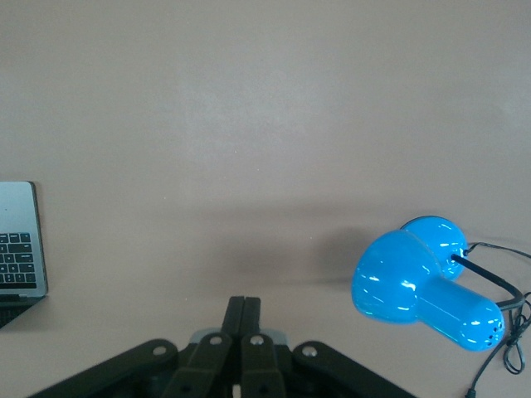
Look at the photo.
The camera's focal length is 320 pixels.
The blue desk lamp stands 293 mm high.
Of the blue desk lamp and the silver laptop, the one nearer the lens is the blue desk lamp.
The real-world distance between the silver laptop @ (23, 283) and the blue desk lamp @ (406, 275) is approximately 639 mm.
